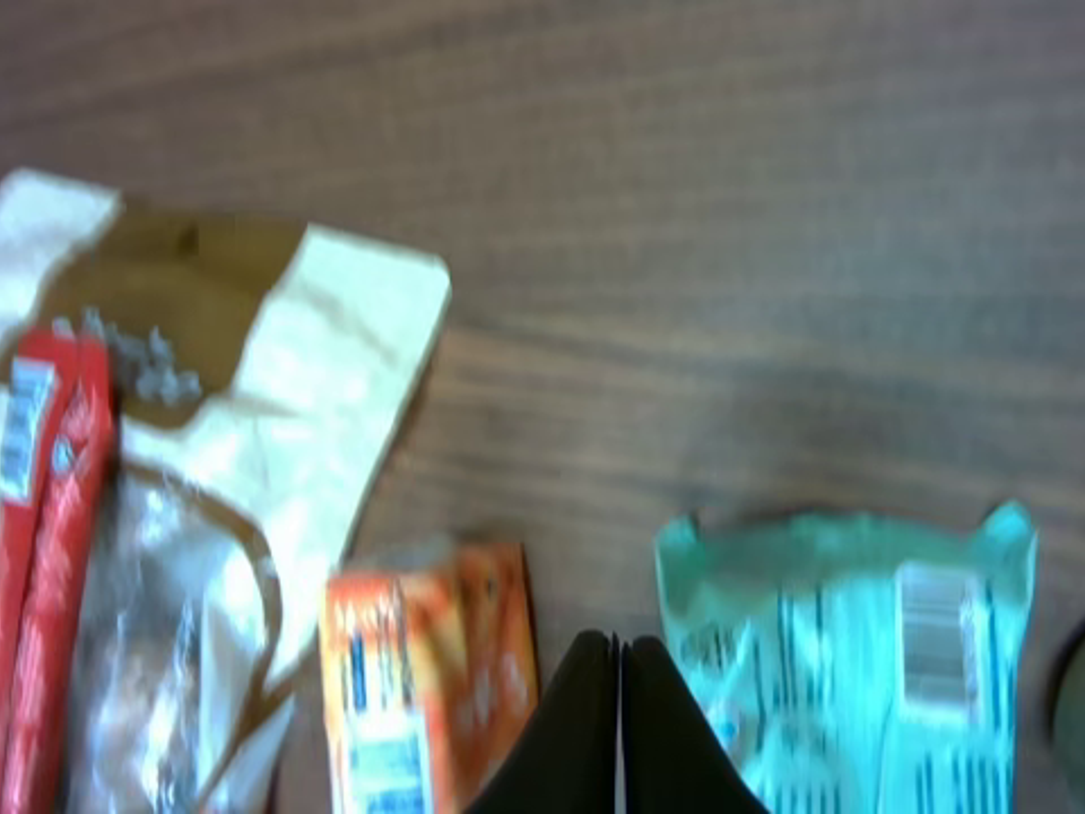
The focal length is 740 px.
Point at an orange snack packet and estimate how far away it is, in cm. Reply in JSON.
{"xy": [430, 668], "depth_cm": 13.8}
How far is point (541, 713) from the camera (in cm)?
7.1
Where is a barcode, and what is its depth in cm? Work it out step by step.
Location: (32, 374)
Opposite edges: (16, 500), (35, 361)
Size in pixels = √((35 − 16)² + (500 − 361)²) = 140 px
True size ≈ 3.4 cm
Depth = focal length × true size / size in pixels = 740 × 3.4 / 140 = 18.0 cm
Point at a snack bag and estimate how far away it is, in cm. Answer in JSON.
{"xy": [263, 317], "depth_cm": 18.8}
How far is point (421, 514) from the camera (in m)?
0.192
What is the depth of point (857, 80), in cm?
17.1
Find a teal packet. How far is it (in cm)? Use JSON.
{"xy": [846, 618], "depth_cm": 14.7}
